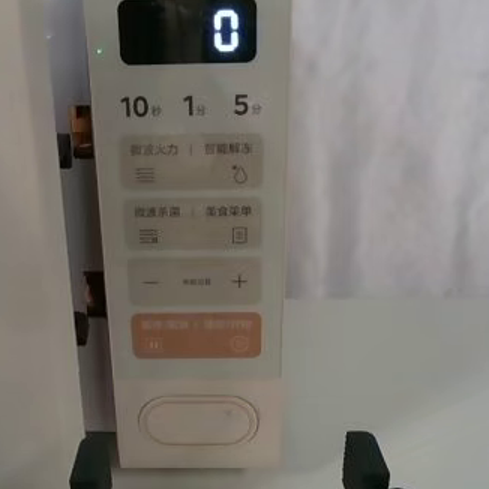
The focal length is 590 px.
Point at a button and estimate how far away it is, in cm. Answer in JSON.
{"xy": [185, 420], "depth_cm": 28.5}
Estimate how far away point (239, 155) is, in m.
0.240
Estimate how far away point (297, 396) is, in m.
0.376
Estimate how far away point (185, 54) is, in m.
0.226
